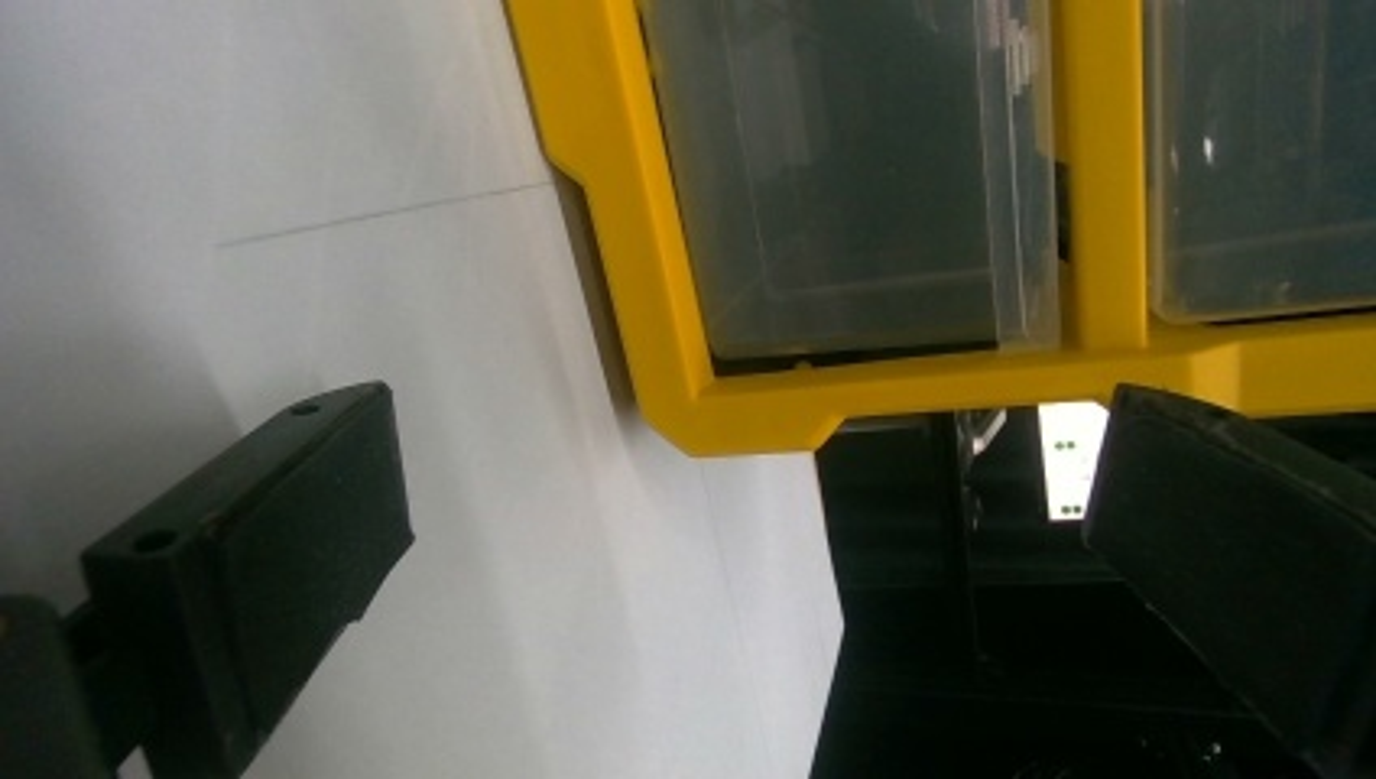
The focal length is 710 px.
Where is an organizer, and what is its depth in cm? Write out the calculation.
Pixel: (845, 228)
Endpoints: (676, 186), (1052, 171)
Apparent span = sqrt((1052 - 676)^2 + (186 - 171)^2) = 376 px
Actual span ≈ 7.7 cm
Depth = focal length * actual span / apparent span = 710 * 7.7 / 376 = 14.5 cm
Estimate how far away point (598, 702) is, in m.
0.168
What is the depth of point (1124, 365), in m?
0.137
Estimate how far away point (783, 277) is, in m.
0.162
